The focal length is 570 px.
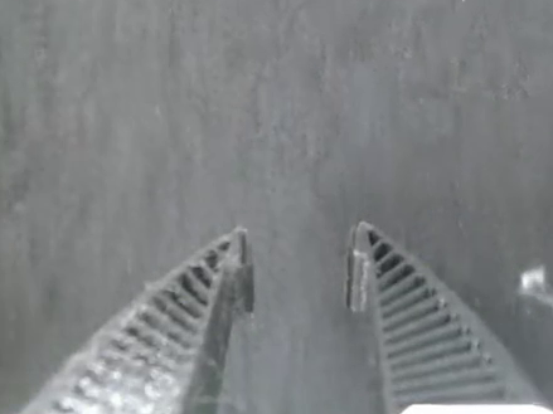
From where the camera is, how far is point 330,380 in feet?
0.480

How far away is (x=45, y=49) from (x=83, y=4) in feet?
0.057

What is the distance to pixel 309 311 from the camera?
149 millimetres

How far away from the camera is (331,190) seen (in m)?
0.150

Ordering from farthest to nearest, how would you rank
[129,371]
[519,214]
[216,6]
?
[216,6] > [519,214] > [129,371]

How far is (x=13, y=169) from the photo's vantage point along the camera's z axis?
0.554ft

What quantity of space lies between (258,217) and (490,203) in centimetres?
6.0

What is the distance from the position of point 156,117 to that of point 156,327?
0.076 m

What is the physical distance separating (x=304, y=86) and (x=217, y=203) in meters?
0.040

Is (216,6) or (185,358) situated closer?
(185,358)

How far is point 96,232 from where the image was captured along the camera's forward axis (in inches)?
6.38

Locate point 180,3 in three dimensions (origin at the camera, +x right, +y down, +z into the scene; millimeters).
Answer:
(-27, -59, 163)

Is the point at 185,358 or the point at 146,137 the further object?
the point at 146,137

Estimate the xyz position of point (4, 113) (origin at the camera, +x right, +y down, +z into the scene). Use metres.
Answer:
(-0.079, -0.027, 0.171)

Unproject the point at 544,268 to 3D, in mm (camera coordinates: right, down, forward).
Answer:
(66, 15, 138)

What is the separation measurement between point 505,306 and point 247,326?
65 mm

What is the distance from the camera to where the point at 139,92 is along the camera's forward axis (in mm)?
163

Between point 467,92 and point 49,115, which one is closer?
point 467,92

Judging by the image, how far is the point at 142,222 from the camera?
0.524 ft

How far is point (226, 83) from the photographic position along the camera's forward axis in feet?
0.519

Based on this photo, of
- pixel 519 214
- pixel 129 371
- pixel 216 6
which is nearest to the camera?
pixel 129 371

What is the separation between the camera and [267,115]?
15.5 centimetres
